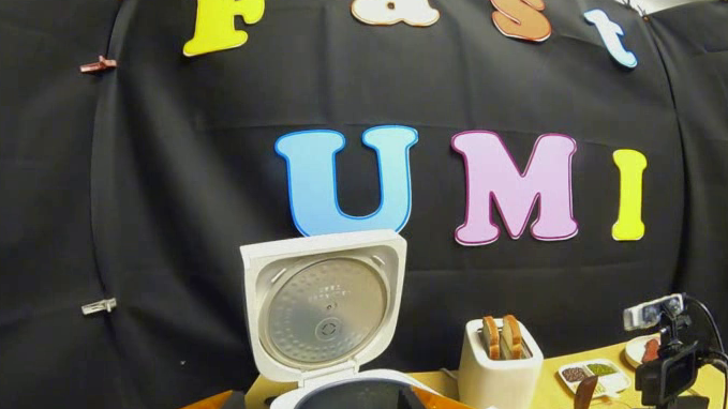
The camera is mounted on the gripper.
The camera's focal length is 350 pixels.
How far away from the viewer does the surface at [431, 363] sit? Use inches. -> 30.6
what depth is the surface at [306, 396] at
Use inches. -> 17.0
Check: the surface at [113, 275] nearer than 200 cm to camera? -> yes
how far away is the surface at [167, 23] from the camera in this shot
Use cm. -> 74.6
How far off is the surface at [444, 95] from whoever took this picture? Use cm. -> 80.2
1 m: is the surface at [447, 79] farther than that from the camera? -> no
